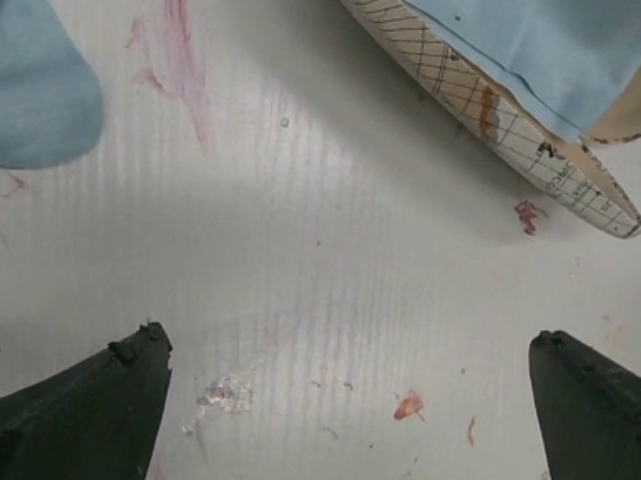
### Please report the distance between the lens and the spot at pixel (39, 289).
19.0 cm

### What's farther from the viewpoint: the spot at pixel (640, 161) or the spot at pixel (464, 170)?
The spot at pixel (640, 161)

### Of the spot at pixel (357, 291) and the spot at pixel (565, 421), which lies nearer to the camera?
The spot at pixel (565, 421)

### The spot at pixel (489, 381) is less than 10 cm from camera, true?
Nope

